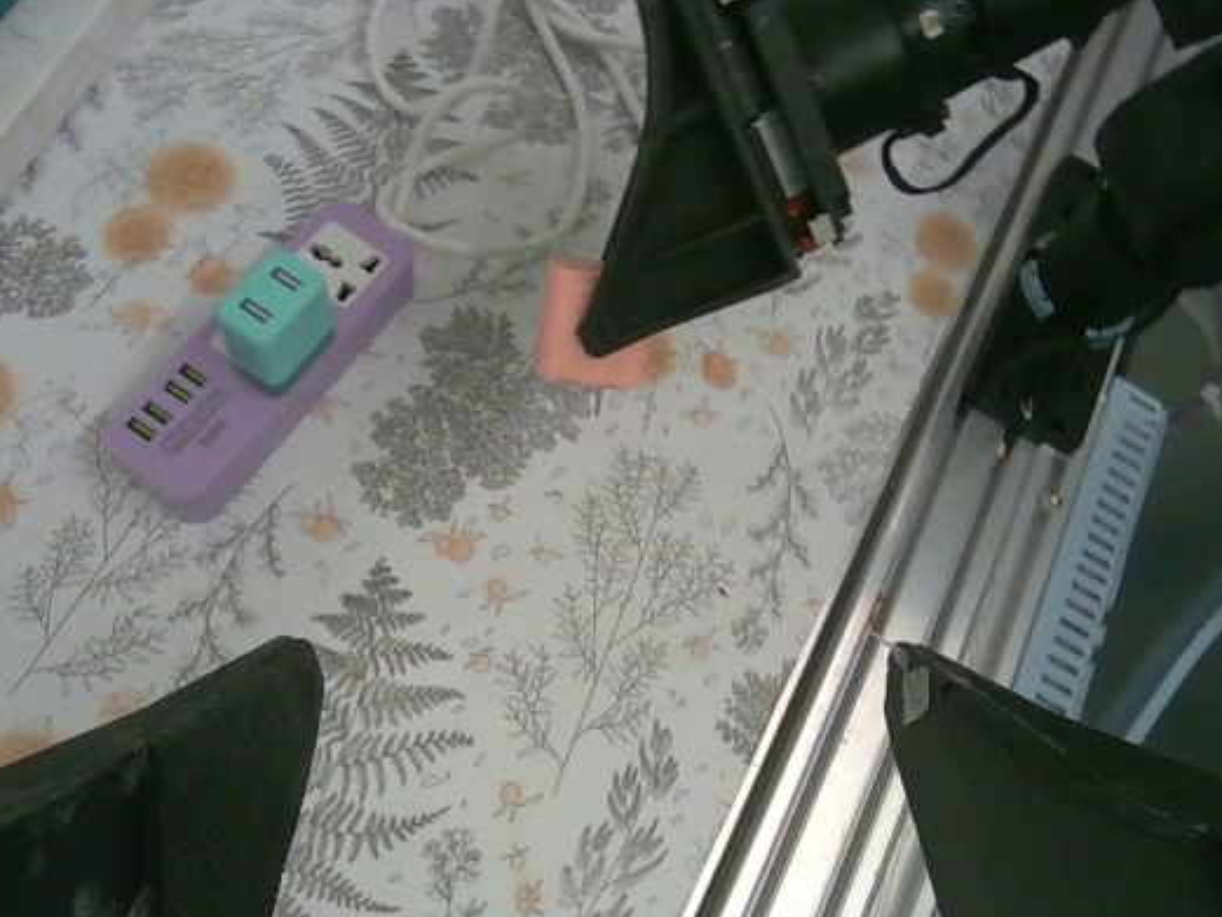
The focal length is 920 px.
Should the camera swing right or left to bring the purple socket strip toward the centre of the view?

left

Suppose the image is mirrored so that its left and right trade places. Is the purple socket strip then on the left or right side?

right

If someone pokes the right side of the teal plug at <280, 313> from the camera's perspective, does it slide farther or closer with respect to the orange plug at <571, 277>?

farther

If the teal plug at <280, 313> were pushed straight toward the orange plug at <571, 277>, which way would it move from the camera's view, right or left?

right

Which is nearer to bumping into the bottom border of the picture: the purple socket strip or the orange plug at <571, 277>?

the purple socket strip

